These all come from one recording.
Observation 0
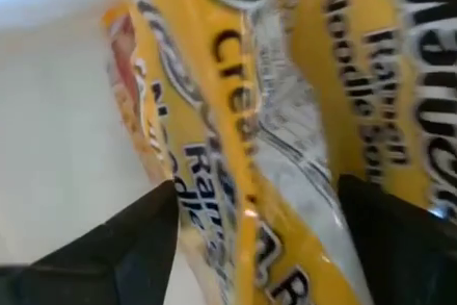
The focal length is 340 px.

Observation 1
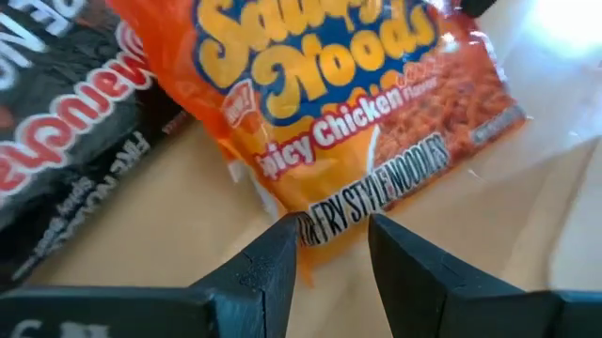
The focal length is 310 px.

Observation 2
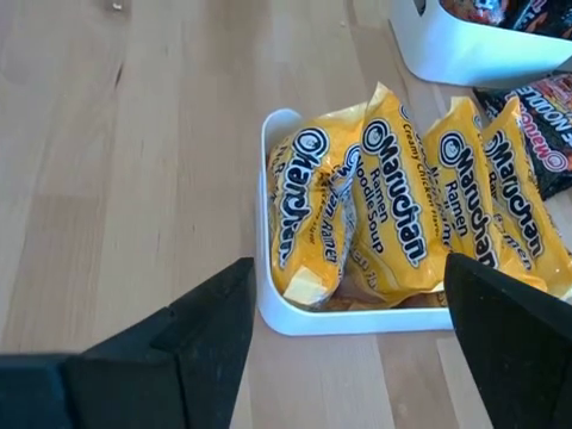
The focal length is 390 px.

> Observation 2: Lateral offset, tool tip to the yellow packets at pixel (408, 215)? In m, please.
right: 0.04
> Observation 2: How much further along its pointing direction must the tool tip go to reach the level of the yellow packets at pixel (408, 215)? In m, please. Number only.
0.11
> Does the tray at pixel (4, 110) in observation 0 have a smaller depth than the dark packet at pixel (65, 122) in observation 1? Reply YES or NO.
NO
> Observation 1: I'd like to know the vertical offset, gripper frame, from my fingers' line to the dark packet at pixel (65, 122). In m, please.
up: 0.04
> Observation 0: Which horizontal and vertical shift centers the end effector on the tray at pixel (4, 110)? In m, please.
left: 0.11; up: 0.02
